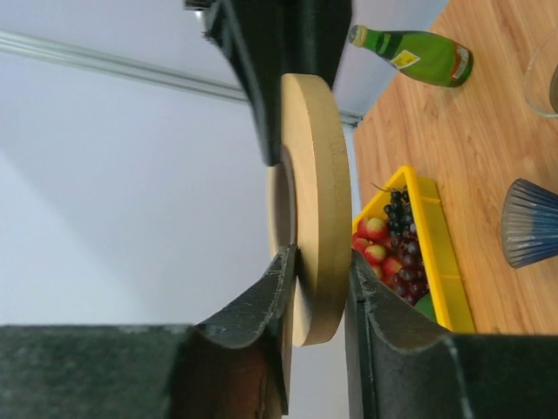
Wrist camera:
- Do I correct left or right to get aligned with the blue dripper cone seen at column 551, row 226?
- Right.
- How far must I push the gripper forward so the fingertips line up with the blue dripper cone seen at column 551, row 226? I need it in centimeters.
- 13.6 centimeters.
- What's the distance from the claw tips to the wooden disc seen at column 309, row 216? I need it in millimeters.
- 28 millimeters.
